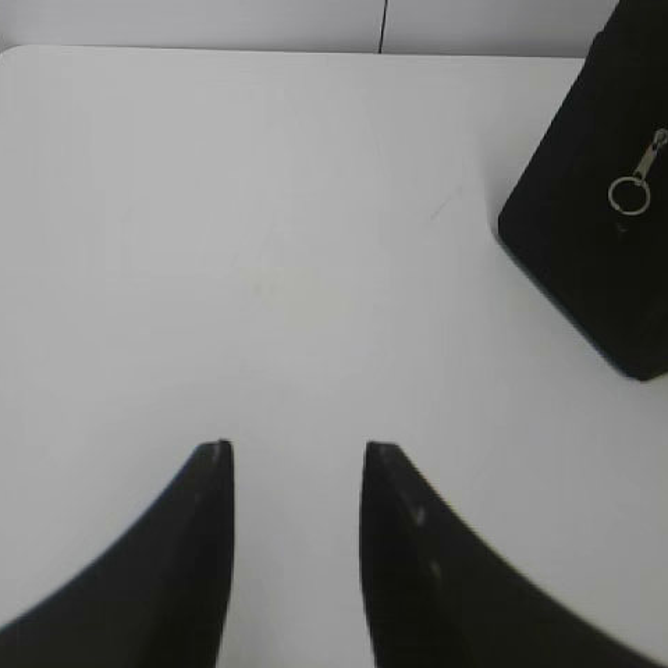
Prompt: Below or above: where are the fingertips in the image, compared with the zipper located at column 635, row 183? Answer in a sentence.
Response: In the image, the fingertips are below the zipper located at column 635, row 183.

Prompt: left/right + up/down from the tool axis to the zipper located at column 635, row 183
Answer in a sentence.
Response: Translate 20.3 cm right and 0.0 cm up.

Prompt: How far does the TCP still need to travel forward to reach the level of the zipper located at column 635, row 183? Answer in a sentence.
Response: The zipper located at column 635, row 183 is 31.0 cm ahead.

